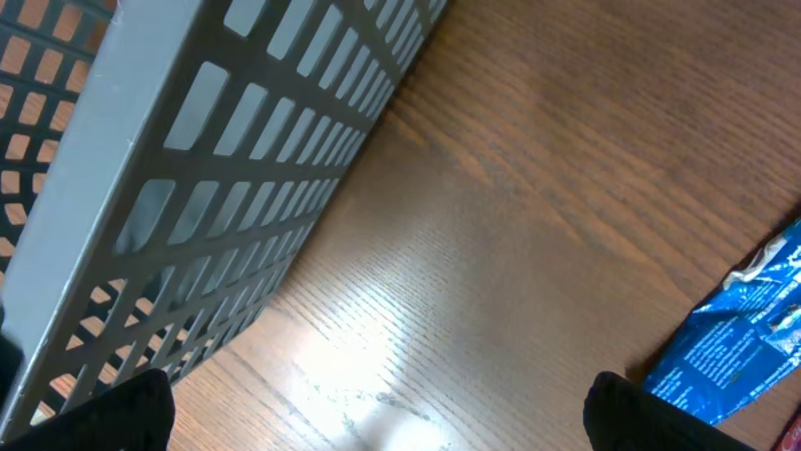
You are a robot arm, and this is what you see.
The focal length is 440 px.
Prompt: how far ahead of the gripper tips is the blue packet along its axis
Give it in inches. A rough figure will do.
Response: 6

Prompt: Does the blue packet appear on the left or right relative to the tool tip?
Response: right

